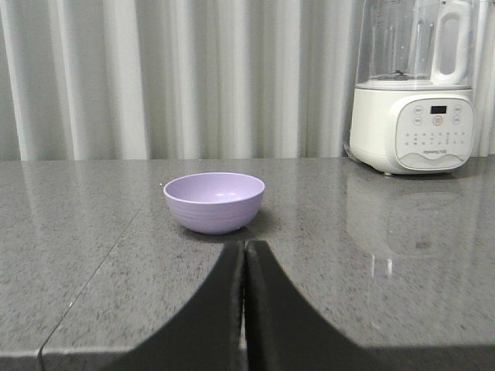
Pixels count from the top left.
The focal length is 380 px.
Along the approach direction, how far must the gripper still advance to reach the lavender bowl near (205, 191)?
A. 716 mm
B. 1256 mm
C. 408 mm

C

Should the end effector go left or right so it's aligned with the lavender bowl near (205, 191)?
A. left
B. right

A

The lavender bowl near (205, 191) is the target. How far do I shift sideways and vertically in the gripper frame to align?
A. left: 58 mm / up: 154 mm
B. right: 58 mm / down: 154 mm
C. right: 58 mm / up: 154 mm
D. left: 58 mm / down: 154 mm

D

